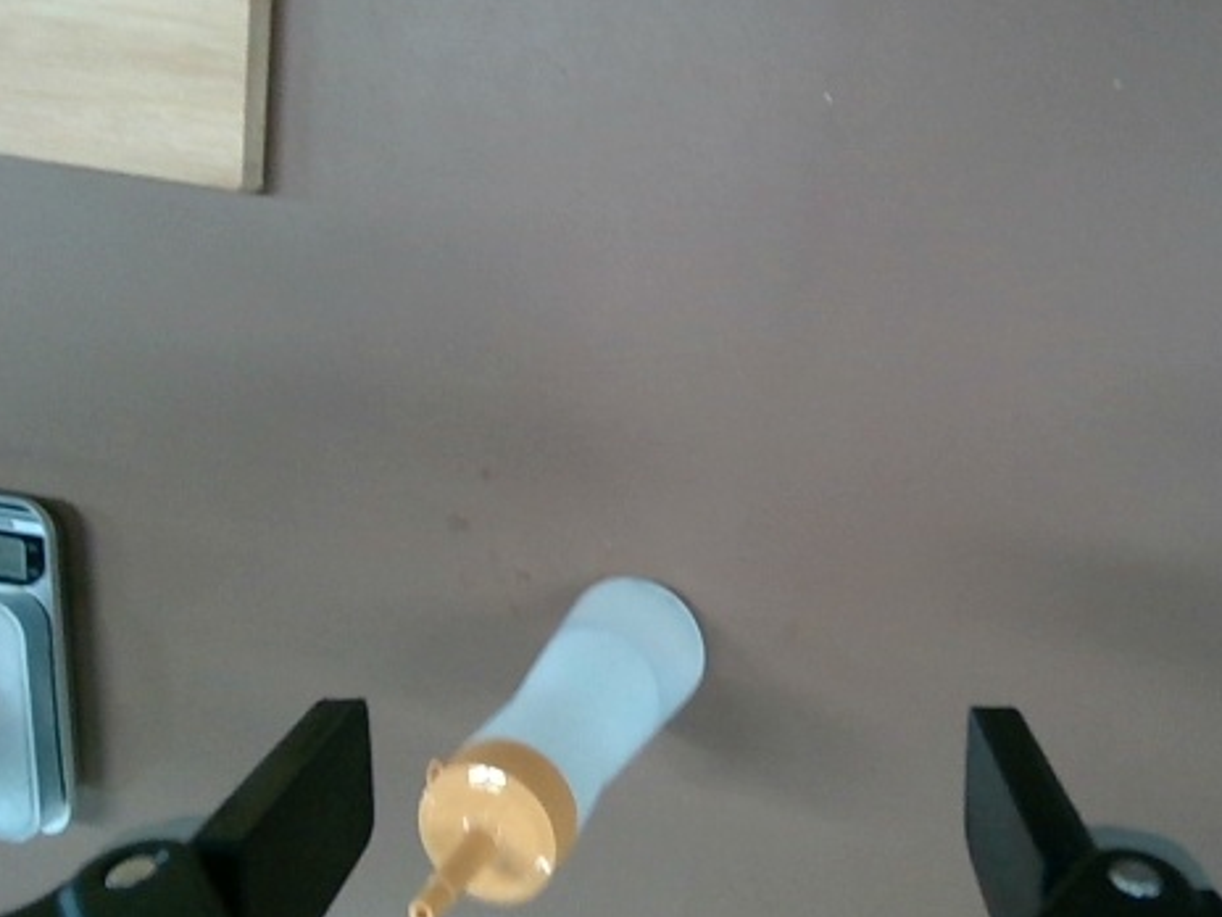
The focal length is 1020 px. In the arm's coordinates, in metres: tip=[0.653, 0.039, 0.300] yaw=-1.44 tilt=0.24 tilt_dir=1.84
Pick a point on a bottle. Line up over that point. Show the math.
Bottle: at (588, 715)
Spot straight below the gripper: (874, 392)
Offset right in the picture ≈ -0.101 m
Offset up in the picture ≈ -0.113 m
Picture right, in the arm's axes = (cos(yaw), sin(yaw)) = (cos(-1.44), sin(-1.44)) = (0.130, -0.991)
Picture up, in the arm's axes = (-sin(yaw), cos(yaw)) = (0.991, 0.130)
Move = offset right * picture right + offset up * picture up = -0.101 * (0.130, -0.991) + (-0.113) * (0.991, 0.130) = (-0.125, 0.085) m
Goal = tip + move = (0.653, 0.039) + (-0.125, 0.085) = (0.528, 0.124) m
Distance to move = sqrt((-0.125)^2 + 0.085^2) = 0.151 m
Already lined up (within 0.02 m)? 0.151 >= 0.02, so no
